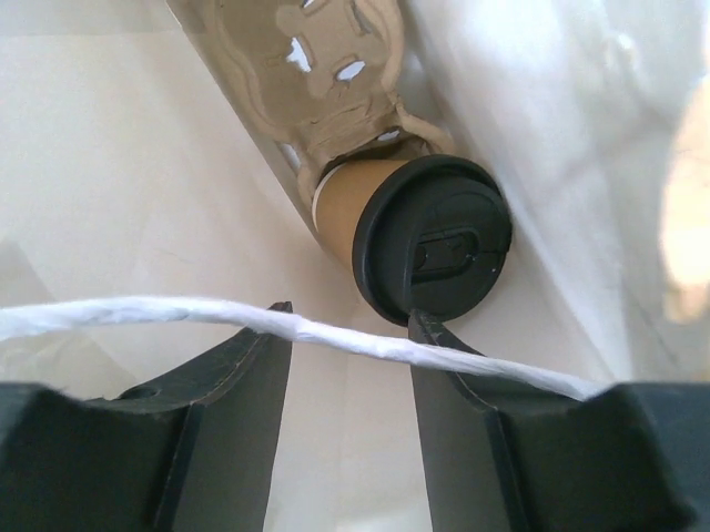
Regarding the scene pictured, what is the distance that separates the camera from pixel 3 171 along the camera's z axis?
29.8 centimetres

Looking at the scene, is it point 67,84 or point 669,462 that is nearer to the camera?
point 669,462

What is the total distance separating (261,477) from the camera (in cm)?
11.1

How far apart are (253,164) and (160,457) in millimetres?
275

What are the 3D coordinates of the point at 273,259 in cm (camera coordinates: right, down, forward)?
(-6.4, -0.4, 33.6)

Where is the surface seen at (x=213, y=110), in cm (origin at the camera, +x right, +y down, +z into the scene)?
(-9.6, -10.4, 28.9)

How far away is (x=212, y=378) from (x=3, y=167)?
0.317 metres

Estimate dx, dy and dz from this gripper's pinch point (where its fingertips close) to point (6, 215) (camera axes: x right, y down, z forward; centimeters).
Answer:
(-25.0, -5.4, 16.0)

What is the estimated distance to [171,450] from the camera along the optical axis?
5.7 centimetres

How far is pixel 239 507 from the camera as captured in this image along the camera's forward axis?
90mm

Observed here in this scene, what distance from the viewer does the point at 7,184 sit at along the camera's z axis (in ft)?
0.991

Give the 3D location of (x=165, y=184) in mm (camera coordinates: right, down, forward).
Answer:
(-138, -59, 313)

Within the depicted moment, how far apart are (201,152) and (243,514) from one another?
26.4cm

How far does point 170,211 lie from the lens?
1.044ft

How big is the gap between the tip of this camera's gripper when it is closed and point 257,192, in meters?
0.195

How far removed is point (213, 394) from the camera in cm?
7.5

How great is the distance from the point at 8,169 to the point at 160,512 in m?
0.334

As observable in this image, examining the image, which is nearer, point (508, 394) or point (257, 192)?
point (508, 394)

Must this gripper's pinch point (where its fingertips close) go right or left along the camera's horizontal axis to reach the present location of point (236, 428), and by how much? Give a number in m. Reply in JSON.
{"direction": "left", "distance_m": 0.021}

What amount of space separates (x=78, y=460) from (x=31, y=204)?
13.41 inches

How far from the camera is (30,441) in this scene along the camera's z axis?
3.7 cm

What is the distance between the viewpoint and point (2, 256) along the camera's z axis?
1.034ft

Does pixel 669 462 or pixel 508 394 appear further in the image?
pixel 508 394

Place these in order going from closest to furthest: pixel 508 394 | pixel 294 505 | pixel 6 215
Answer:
pixel 508 394 < pixel 6 215 < pixel 294 505

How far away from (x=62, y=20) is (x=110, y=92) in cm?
4.5

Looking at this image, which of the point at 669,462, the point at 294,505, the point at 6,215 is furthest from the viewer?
the point at 294,505

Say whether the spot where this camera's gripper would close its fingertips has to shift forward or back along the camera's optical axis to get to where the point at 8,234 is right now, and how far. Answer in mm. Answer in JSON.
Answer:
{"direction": "forward", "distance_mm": 165}
